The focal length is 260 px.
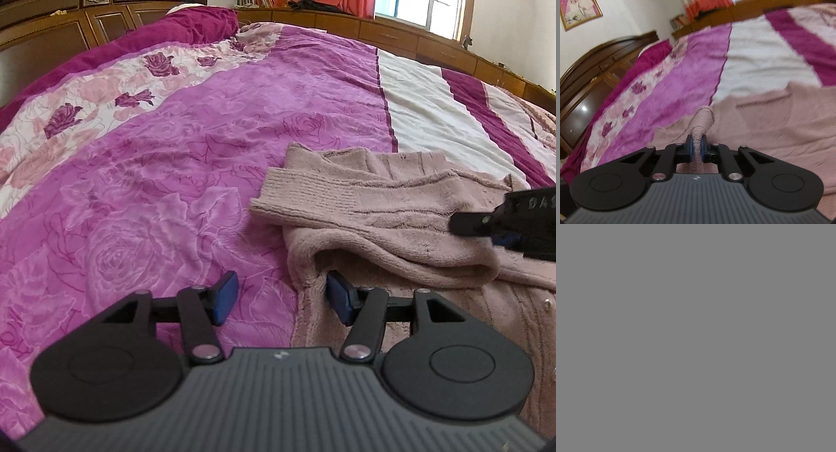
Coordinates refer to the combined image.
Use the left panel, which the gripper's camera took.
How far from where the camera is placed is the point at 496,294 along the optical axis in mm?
148

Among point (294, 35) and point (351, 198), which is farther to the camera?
point (294, 35)

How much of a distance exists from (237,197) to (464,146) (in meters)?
0.402

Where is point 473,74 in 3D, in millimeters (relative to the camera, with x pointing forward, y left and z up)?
(1611, -1764, 1279)

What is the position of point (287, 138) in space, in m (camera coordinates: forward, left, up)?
(0.318, -0.006, 0.095)

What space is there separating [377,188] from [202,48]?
0.931 m

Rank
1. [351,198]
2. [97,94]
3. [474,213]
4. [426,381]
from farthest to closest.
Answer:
[97,94] > [351,198] > [474,213] > [426,381]

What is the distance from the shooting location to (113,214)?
198 millimetres

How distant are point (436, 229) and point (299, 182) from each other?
0.393ft

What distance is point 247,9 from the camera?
71.33 inches

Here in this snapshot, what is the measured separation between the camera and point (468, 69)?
5.295 feet

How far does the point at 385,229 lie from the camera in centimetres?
17.9

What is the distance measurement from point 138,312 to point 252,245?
0.355ft

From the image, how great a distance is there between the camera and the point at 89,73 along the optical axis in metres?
0.413

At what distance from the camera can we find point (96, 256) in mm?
161

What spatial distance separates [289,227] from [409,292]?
0.311 ft

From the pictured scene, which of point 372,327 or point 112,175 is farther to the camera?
point 112,175

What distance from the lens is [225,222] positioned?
0.630 ft

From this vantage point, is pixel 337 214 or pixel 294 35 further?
pixel 294 35

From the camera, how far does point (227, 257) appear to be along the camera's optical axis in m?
0.166

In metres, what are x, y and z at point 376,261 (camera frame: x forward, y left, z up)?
(0.156, -0.061, -0.031)

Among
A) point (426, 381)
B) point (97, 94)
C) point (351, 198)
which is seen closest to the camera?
point (426, 381)

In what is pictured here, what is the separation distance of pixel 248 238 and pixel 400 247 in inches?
4.22
